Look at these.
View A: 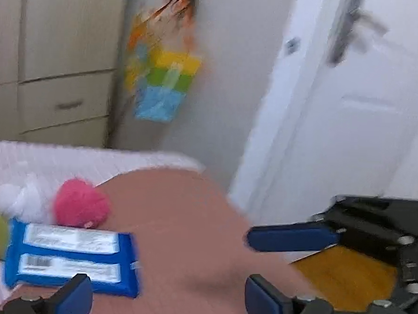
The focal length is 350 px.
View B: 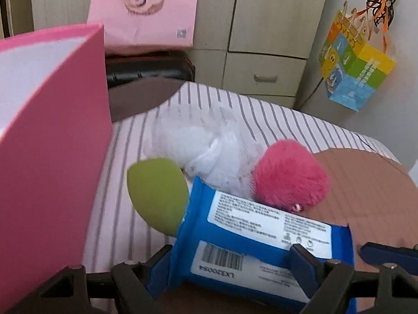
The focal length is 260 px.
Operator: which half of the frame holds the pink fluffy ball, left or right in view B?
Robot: right
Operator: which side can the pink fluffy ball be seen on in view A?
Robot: left
